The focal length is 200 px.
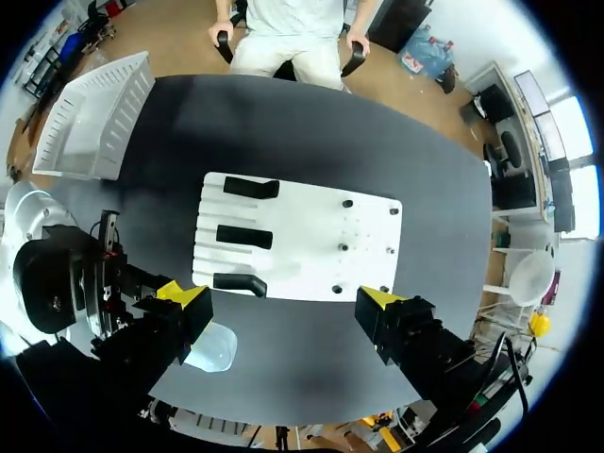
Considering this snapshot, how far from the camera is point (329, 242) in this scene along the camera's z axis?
0.877ft

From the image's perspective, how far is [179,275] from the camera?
24.6 centimetres

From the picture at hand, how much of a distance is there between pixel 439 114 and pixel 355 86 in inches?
33.95

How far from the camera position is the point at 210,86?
0.267 meters

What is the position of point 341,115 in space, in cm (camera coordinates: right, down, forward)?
(8.2, -17.1, 28.8)

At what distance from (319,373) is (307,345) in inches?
2.75

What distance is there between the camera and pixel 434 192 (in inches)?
11.93

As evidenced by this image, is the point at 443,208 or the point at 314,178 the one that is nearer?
the point at 314,178

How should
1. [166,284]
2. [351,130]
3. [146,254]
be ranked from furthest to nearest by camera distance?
[351,130] → [146,254] → [166,284]

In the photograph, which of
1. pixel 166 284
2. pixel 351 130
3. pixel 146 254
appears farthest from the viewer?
pixel 351 130

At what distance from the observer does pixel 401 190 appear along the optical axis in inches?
11.53

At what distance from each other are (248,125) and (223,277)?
0.715 feet

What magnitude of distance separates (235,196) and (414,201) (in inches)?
11.34

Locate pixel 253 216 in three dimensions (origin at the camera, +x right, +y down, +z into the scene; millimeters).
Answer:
(-49, -5, 257)

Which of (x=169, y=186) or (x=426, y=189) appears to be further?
(x=426, y=189)

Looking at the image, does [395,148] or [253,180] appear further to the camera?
[395,148]

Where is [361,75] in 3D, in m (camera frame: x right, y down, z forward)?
(0.530, -1.086, 1.134)

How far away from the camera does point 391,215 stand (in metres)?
0.281

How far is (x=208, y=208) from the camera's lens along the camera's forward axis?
0.250m

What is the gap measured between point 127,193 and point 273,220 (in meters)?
0.244

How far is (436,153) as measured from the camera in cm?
31.1

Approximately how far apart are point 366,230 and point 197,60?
63.62 inches

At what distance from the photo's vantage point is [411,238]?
0.291 m
